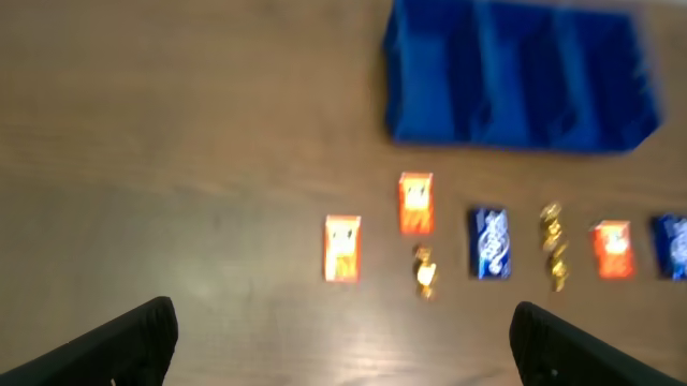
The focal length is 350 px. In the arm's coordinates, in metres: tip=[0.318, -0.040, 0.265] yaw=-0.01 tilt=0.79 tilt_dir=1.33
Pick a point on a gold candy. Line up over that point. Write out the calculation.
Gold candy: pixel (425, 267)
Where the gripper would land: (290, 305)
Offset right in the picture ≈ 0.143 m
Offset up in the picture ≈ 0.044 m
Picture right, in the arm's axes = (cos(yaw), sin(yaw)) = (cos(-0.01), sin(-0.01)) = (1.000, -0.010)
Picture up, in the arm's axes = (-sin(yaw), cos(yaw)) = (0.010, 1.000)
Move = offset right × picture right + offset up × picture up = 0.143 × (1.000, -0.010) + 0.044 × (0.010, 1.000) = (0.143, 0.043) m
Goal = tip + move = (0.318, -0.040) + (0.143, 0.043) = (0.461, 0.003) m
Distance to move = √(0.143² + 0.043²) = 0.149 m
Lined up before the move (within 0.02 m)? 0.149 ≥ 0.02, so no
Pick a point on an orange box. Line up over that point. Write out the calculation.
Orange box: pixel (415, 193)
Where the gripper would land: (290, 305)
Offset right in the picture ≈ 0.135 m
Offset up in the picture ≈ 0.128 m
Picture right, in the arm's axes = (cos(yaw), sin(yaw)) = (cos(-0.01), sin(-0.01)) = (1.000, -0.010)
Picture up, in the arm's axes = (-sin(yaw), cos(yaw)) = (0.010, 1.000)
Move = offset right × picture right + offset up × picture up = 0.135 × (1.000, -0.010) + 0.128 × (0.010, 1.000) = (0.136, 0.127) m
Goal = tip + move = (0.318, -0.040) + (0.136, 0.127) = (0.454, 0.087) m
Distance to move = √(0.136² + 0.127²) = 0.186 m
Lined up before the move (within 0.02 m)? 0.186 ≥ 0.02, so no
